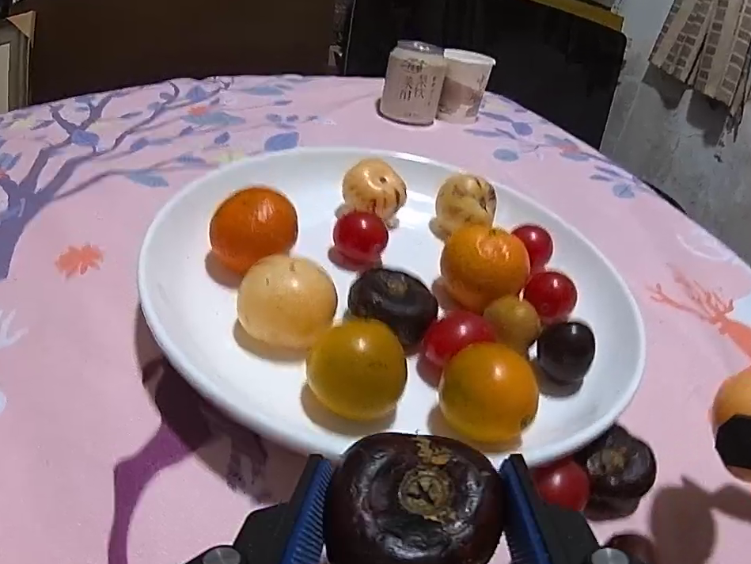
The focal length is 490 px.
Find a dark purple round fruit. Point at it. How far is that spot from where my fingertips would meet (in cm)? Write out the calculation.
Where the fingertips would meet: at (413, 475), depth ≈ 13.1 cm
Dark purple round fruit: at (412, 518), depth ≈ 10.2 cm
Ahead = object depth − fingertip depth = 10.2 − 13.1 = -2.9 cm
Right of the fingertips ≈ 0.0 cm
Down from the fingertips ≈ 0.2 cm
Distance = √(ahead² + right² + down²) = √((-2.9)² + 0.0² + 0.2²) = 2.9 cm
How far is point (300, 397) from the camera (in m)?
0.192
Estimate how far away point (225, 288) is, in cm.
22.8
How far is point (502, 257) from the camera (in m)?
0.239
